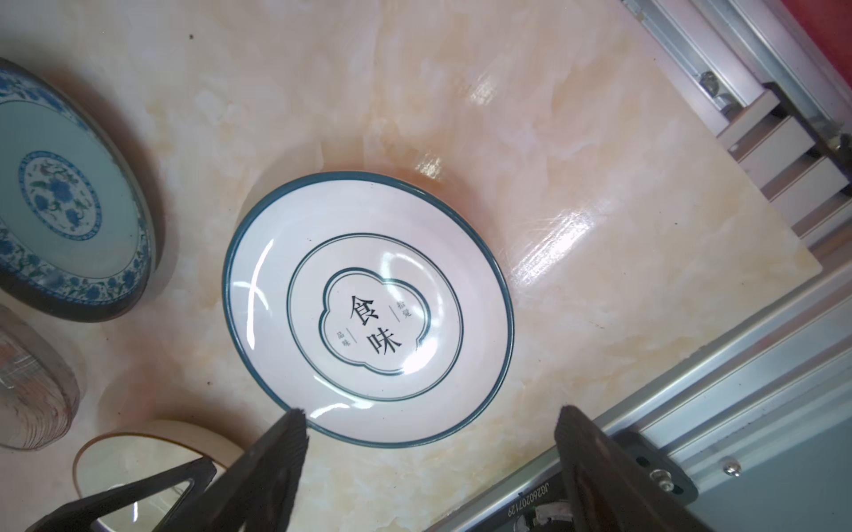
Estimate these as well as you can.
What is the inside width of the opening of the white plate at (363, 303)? 16.9 cm
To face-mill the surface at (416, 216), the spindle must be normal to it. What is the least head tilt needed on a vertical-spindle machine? 29 deg
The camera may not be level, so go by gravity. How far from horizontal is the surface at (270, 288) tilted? 21 deg
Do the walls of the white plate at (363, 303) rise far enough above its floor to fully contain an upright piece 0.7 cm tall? yes
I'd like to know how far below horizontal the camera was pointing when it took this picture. 66 deg
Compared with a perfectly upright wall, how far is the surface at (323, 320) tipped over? 88 deg
